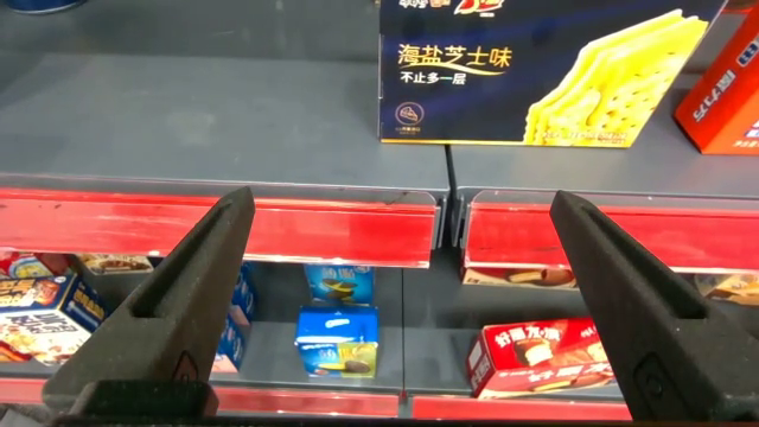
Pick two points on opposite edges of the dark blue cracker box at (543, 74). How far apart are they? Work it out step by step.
True size ≈ 15.9 cm
Edge pixels: (380, 74), (678, 74)
Size in pixels = 678 − 380 = 298 px
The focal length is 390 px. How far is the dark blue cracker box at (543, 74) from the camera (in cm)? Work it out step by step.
Depth = focal length × true size / size in pixels = 390 × 15.9 / 298 = 20.8 cm
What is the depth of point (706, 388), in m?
0.065
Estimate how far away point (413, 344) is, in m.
0.568
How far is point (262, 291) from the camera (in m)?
0.609
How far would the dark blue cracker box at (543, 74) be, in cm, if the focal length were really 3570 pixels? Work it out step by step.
Depth = focal length × true size / size in pixels = 3570 × 15.9 / 298 = 190.5 cm
